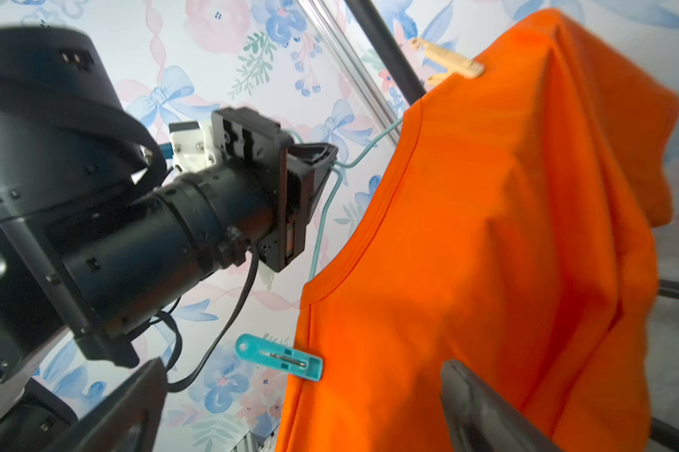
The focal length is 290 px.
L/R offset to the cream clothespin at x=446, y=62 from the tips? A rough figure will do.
Right by 12 cm
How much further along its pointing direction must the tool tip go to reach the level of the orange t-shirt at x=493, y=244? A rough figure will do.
9 cm
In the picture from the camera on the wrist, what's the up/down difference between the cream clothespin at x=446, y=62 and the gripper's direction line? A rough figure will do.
Up by 9 cm
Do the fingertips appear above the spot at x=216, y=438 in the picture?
Yes
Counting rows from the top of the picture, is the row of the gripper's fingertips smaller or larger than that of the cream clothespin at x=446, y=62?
Larger
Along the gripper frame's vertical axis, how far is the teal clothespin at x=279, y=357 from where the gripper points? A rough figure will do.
Down by 6 cm
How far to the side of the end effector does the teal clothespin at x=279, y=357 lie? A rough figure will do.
Left by 2 cm
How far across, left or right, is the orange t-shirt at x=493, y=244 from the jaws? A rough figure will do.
Right by 11 cm
